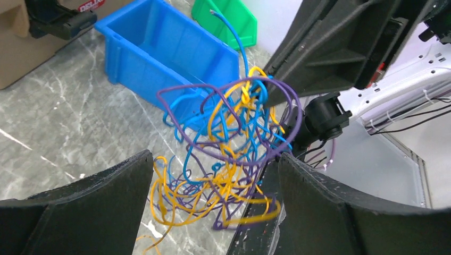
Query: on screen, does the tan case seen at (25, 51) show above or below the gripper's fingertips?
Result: Above.
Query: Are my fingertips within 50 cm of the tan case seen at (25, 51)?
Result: Yes.
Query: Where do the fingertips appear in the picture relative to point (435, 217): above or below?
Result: Above.
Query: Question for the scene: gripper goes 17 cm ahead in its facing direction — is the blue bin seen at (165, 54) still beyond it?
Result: Yes.
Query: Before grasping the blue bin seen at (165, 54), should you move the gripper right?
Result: No.
